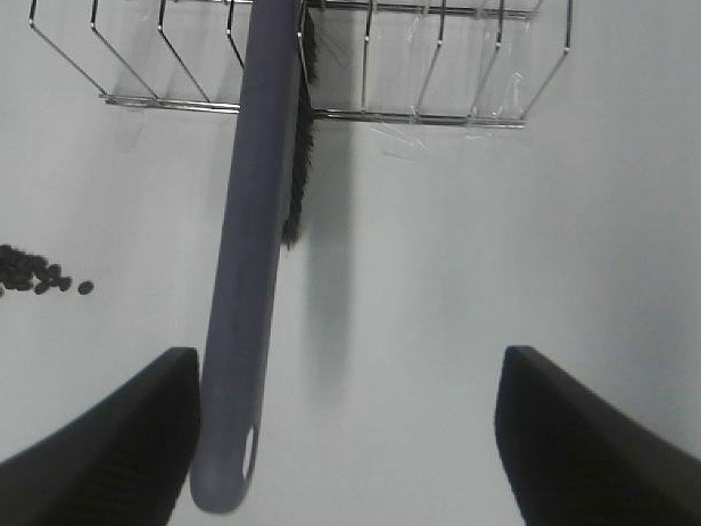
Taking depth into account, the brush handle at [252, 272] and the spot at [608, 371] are 262 millimeters apart.
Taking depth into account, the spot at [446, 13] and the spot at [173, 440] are 389 millimeters apart.
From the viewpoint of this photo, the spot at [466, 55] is 409 millimeters away.
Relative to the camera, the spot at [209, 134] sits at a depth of 411 millimeters.
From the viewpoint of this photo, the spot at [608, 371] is 393 millimeters away.
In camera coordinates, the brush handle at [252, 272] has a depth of 270 millimeters.
